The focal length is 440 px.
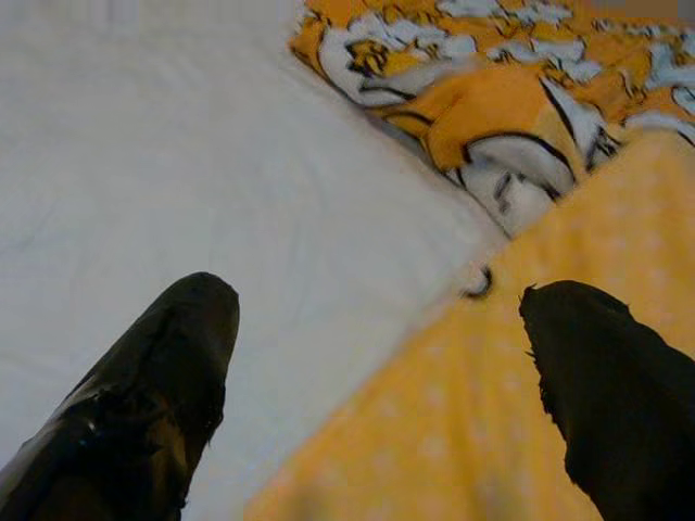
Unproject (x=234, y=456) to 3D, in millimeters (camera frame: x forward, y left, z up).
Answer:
(221, 57, -99)

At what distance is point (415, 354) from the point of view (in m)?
0.25

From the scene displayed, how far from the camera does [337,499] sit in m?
0.20

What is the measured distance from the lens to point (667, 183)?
0.975 feet

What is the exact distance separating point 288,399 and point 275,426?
16 millimetres

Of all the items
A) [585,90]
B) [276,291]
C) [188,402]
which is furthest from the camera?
[585,90]

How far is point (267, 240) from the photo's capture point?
330mm

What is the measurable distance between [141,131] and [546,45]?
66.2 cm

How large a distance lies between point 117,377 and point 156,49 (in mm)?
580

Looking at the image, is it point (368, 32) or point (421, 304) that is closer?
point (421, 304)

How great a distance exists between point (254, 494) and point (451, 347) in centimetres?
12.8

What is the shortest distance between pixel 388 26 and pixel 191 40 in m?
0.29

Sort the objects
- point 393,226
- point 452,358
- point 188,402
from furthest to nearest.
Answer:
point 393,226, point 452,358, point 188,402

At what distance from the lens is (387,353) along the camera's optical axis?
0.27 metres

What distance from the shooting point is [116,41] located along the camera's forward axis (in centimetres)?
53.5

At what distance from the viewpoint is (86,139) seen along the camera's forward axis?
38.7cm

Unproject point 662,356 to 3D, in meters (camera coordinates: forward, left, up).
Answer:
(0.070, -0.050, -0.016)

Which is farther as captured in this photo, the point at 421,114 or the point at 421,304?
the point at 421,114

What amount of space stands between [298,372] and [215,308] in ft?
0.57

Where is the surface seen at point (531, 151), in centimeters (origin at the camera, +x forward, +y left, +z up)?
(34.9, -14.6, 8.5)

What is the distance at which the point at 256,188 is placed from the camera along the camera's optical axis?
0.37m

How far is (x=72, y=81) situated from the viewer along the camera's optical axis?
0.46 m

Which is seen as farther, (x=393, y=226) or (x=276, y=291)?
(x=393, y=226)
